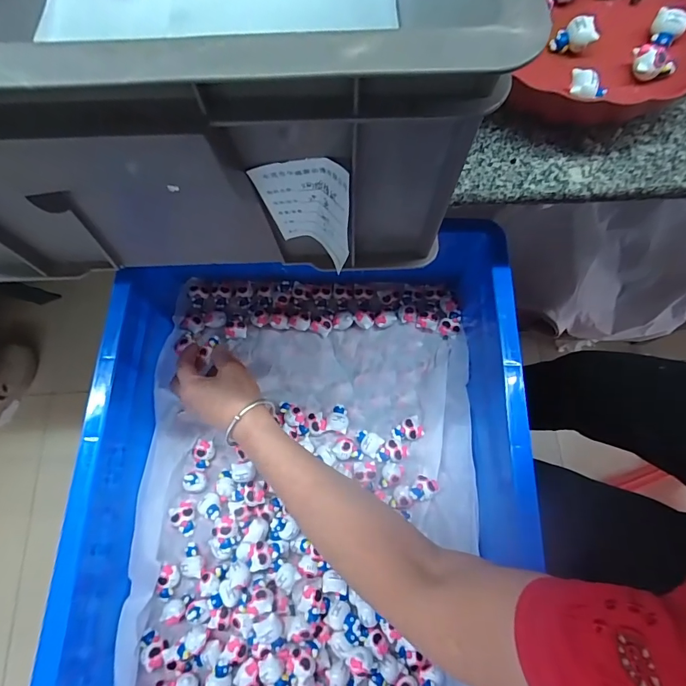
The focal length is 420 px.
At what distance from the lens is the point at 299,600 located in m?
0.433

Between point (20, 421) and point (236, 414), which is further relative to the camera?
point (20, 421)

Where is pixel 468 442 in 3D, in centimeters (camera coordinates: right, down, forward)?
(14.3, 11.3, 47.6)

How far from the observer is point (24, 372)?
3.351 feet

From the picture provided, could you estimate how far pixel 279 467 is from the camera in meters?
0.376

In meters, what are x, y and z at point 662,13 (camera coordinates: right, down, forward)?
(0.272, -0.280, 0.355)

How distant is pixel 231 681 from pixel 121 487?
228mm

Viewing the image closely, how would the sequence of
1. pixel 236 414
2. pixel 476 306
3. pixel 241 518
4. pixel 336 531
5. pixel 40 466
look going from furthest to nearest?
1. pixel 40 466
2. pixel 476 306
3. pixel 241 518
4. pixel 236 414
5. pixel 336 531

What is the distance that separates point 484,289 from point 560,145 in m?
0.174

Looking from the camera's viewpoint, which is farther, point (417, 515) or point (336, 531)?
point (417, 515)

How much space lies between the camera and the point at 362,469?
0.472 metres

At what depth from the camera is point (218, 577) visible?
440 millimetres

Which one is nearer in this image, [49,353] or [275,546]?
[275,546]

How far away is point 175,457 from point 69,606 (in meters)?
0.180

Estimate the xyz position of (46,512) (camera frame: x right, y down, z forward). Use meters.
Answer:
(-0.697, 0.399, 0.982)

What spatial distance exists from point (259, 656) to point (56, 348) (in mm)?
916

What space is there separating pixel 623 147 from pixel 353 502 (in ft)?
1.202

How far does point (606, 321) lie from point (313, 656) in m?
0.788

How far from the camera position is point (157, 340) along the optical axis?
1.616 ft

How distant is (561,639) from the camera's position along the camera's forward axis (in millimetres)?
210

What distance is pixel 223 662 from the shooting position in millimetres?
415

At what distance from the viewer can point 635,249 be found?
0.841 m

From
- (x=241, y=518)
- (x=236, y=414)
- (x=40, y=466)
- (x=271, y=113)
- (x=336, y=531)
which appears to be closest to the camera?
(x=271, y=113)
